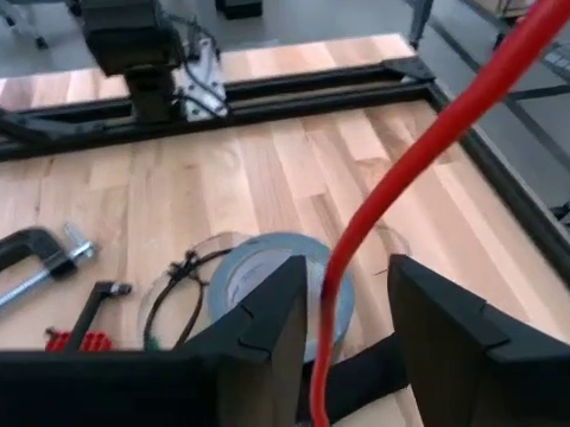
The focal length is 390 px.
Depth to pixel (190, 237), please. 40.1 cm
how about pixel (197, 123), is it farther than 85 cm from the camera no
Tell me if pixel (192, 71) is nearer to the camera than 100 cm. yes
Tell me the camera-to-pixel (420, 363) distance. 8.1 cm
